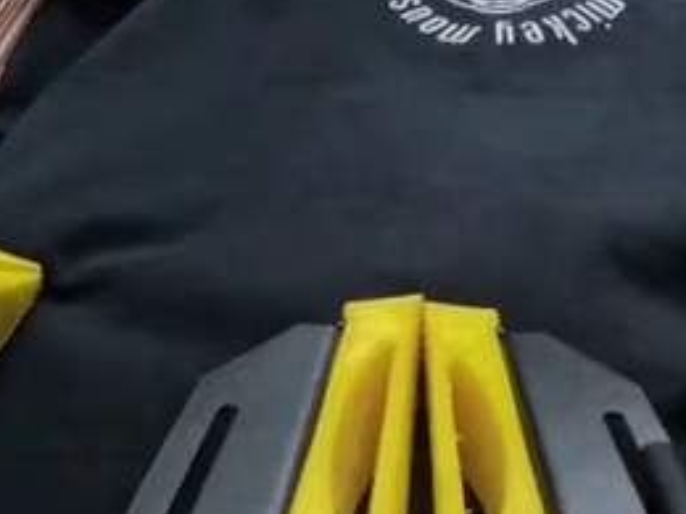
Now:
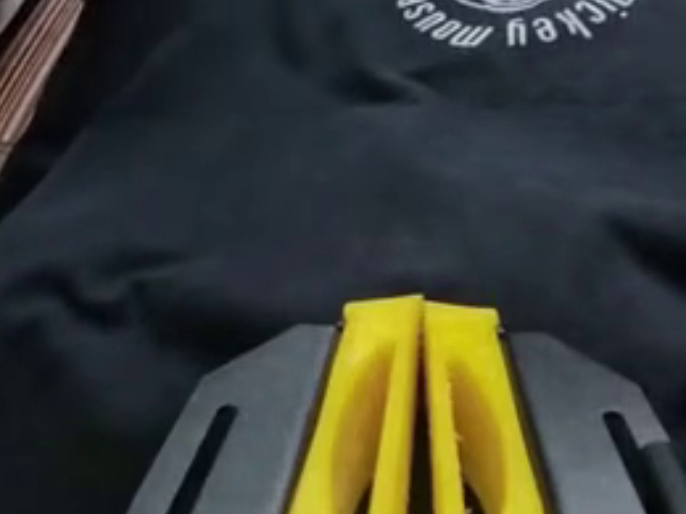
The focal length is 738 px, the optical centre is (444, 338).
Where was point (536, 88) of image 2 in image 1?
[523, 90]
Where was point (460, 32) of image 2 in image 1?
[447, 29]
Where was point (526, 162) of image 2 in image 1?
[517, 160]
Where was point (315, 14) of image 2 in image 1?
out of view
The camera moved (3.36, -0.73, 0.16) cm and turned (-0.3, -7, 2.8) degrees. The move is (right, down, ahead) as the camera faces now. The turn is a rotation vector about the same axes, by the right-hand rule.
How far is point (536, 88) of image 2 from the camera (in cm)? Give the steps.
In image 1: (523, 90)
Lens distortion: too large to triangulate
Depth by eye: about 36.6 cm
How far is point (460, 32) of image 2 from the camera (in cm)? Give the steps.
In image 1: (447, 29)
Lens distortion: too large to triangulate
Depth by eye: about 40.1 cm
